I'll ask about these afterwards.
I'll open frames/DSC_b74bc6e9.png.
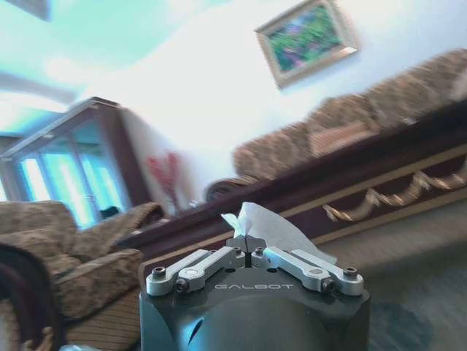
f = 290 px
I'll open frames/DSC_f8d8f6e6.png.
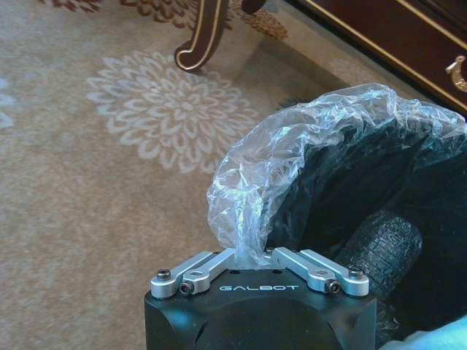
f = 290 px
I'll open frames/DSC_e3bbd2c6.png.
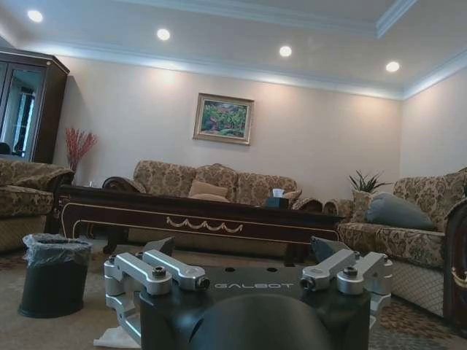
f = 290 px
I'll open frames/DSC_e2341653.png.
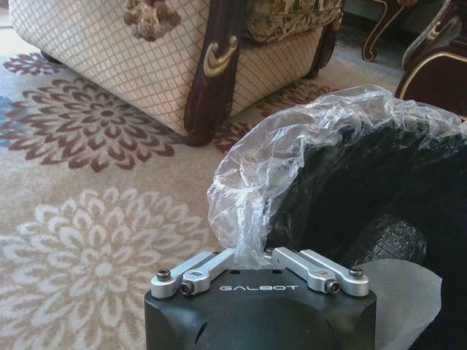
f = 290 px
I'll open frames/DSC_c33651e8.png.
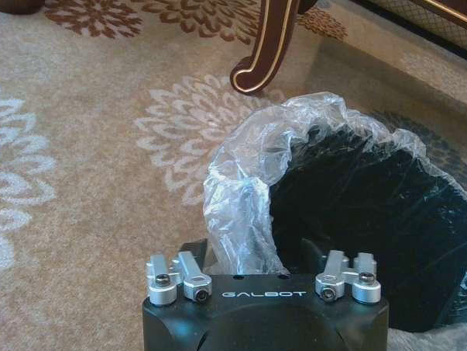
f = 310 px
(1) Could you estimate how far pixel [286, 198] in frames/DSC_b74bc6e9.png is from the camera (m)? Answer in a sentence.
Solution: In camera coordinates, pixel [286, 198] in frames/DSC_b74bc6e9.png has a depth of 0.75 metres.
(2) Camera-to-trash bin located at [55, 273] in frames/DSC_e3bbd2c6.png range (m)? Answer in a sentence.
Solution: The camera is separated from the trash bin located at [55, 273] in frames/DSC_e3bbd2c6.png by 1.09 metres.
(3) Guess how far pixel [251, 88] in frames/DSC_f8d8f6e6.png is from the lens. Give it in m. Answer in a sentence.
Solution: In camera coordinates, pixel [251, 88] in frames/DSC_f8d8f6e6.png has a depth of 0.94 metres.
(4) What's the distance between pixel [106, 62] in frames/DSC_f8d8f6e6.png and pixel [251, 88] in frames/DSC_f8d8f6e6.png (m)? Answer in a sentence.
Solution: From pixel [106, 62] in frames/DSC_f8d8f6e6.png to pixel [251, 88] in frames/DSC_f8d8f6e6.png it is 0.44 metres.
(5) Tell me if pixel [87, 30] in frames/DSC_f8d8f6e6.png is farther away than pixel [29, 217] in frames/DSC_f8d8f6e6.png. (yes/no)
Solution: yes
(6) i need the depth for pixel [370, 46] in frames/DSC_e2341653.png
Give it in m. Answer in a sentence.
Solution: From where the picture was taken, pixel [370, 46] in frames/DSC_e2341653.png is about 1.77 metres away.
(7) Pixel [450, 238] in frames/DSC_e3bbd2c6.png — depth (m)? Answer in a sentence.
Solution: The camera is separated from pixel [450, 238] in frames/DSC_e3bbd2c6.png by 1.41 metres.
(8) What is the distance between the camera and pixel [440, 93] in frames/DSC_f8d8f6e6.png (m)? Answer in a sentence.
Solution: The z-distance from the camera to pixel [440, 93] in frames/DSC_f8d8f6e6.png is 0.69 metres.
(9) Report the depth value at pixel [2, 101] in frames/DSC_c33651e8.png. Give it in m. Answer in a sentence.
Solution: Pixel [2, 101] in frames/DSC_c33651e8.png has a depth from the camera of 0.50 metres.
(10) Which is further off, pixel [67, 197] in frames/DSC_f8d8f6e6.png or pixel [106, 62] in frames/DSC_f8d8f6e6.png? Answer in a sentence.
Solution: Measured from the camera, the farther of pixel [67, 197] in frames/DSC_f8d8f6e6.png and pixel [106, 62] in frames/DSC_f8d8f6e6.png is pixel [106, 62] in frames/DSC_f8d8f6e6.png.
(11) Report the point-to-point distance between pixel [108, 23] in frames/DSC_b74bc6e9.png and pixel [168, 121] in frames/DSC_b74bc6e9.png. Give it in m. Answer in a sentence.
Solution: The segment joining pixel [108, 23] in frames/DSC_b74bc6e9.png and pixel [168, 121] in frames/DSC_b74bc6e9.png has a length of 1.14 metres.
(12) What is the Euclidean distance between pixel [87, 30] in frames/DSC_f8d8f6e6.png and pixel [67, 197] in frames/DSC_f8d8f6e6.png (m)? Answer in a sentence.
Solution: A string stretched from pixel [87, 30] in frames/DSC_f8d8f6e6.png to pixel [67, 197] in frames/DSC_f8d8f6e6.png would measure 0.52 metres.
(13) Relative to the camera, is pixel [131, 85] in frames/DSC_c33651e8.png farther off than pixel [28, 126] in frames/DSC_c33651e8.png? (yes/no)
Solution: yes
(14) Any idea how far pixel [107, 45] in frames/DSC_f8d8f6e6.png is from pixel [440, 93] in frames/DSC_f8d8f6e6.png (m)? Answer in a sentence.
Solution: A straight line from pixel [107, 45] in frames/DSC_f8d8f6e6.png to pixel [440, 93] in frames/DSC_f8d8f6e6.png would be 0.85 metres long.
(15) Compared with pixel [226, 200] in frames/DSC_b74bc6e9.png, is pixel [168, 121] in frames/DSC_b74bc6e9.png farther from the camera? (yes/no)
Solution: yes
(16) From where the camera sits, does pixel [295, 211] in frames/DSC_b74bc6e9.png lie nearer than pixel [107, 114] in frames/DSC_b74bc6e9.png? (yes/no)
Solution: yes
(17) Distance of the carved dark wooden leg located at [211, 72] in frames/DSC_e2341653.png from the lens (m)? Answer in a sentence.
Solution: The distance between the lens and the carved dark wooden leg located at [211, 72] in frames/DSC_e2341653.png is 0.72 metres.
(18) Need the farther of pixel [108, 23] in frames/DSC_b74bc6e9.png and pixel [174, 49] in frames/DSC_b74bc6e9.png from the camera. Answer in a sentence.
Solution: Checking pixel [108, 23] in frames/DSC_b74bc6e9.png against pixel [174, 49] in frames/DSC_b74bc6e9.png, the farther from the camera turns out to be pixel [174, 49] in frames/DSC_b74bc6e9.png.
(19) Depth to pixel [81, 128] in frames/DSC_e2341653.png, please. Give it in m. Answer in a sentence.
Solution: Measured from the camera, pixel [81, 128] in frames/DSC_e2341653.png is 0.87 metres away.
